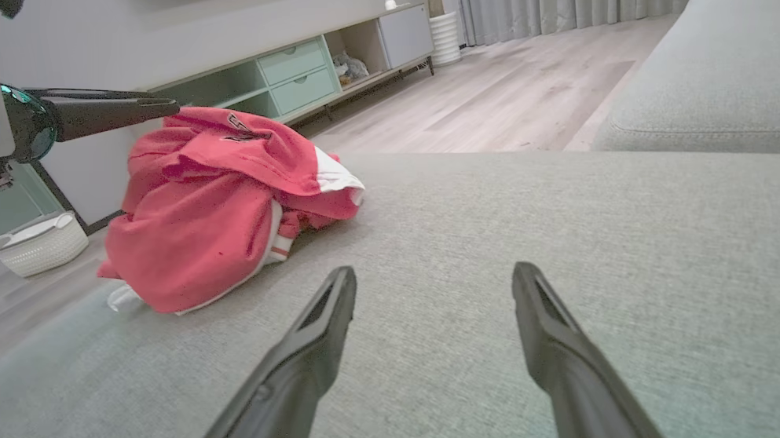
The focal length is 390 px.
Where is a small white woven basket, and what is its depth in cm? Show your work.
Position in the image: (43, 250)
Opposite edges: (31, 225), (48, 270)
Size in pixels = √((48 − 31)² + (270 − 225)²) = 48 px
Physical size ≈ 19.9 cm
Depth = focal length × physical size ÷ size in pixels = 390 × 19.9 ÷ 48 = 161.7 cm
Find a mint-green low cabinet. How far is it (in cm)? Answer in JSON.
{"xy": [295, 70], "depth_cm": 206.2}
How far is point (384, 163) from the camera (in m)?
0.430
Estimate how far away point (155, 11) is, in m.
1.809
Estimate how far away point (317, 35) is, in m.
2.089
